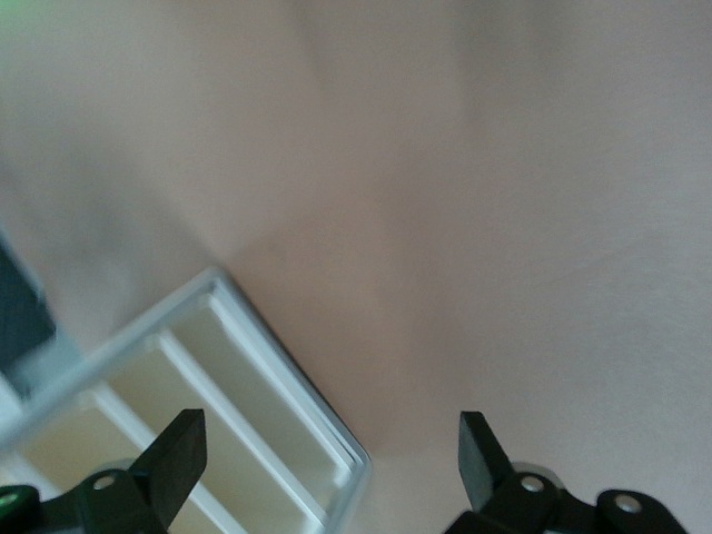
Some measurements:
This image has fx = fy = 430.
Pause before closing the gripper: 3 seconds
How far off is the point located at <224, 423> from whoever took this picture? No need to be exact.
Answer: around 412 mm
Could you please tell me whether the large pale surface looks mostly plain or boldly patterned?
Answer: Mostly plain
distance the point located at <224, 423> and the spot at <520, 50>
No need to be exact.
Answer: around 387 mm
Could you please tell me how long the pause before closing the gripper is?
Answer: 3 seconds
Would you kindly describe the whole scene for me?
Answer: The photo shows a plain, pale beige-pink surface with soft shadows across it. At the lower left is a pale tray-like object with raised dividers, with part of something dark at the left edge. Two black gripper fingers with visible screws reach in from the bottom.
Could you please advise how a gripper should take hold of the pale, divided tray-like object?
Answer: Gently grip one of its raised outer edges and keep it level while moving it.
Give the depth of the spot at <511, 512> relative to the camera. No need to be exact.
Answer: around 94 mm
